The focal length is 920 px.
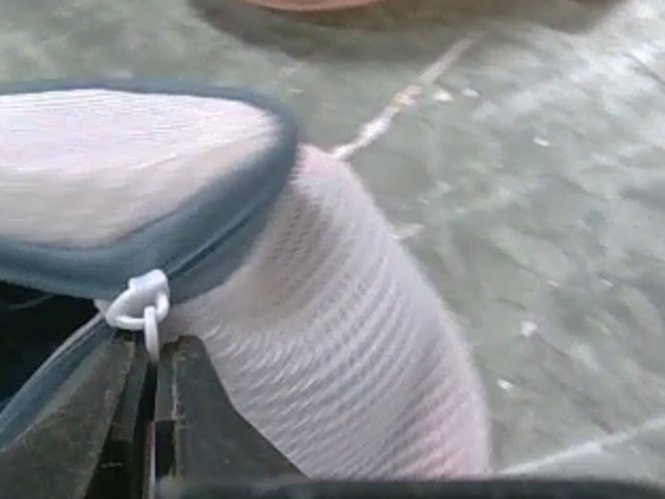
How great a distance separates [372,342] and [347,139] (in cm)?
15.8

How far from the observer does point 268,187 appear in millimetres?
156

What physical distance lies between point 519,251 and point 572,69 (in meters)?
0.060

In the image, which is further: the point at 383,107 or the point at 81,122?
the point at 383,107

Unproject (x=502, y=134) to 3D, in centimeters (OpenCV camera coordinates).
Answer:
(5.2, -3.6, 30.0)

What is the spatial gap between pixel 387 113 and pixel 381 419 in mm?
165

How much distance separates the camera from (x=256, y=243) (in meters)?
0.151

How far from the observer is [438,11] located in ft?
1.046

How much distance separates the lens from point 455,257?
294 millimetres

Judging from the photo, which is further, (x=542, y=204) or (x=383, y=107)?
(x=383, y=107)

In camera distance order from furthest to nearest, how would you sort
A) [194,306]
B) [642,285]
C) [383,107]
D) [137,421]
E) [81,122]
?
[383,107]
[642,285]
[81,122]
[194,306]
[137,421]

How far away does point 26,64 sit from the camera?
37.6 cm

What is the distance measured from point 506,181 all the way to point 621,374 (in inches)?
2.62

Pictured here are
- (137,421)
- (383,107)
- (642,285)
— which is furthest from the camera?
(383,107)

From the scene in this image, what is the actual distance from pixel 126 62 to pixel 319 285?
0.226 metres

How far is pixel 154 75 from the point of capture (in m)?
0.352

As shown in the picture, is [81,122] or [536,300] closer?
[81,122]

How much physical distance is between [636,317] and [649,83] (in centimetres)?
7.1

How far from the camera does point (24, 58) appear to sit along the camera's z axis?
1.240ft

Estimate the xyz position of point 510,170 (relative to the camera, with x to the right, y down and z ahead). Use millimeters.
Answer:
(54, -24, 296)

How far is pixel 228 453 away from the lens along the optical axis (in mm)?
91

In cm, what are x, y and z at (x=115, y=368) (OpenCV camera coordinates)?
(-2.9, 1.6, 11.9)

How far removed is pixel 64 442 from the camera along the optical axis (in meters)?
0.092
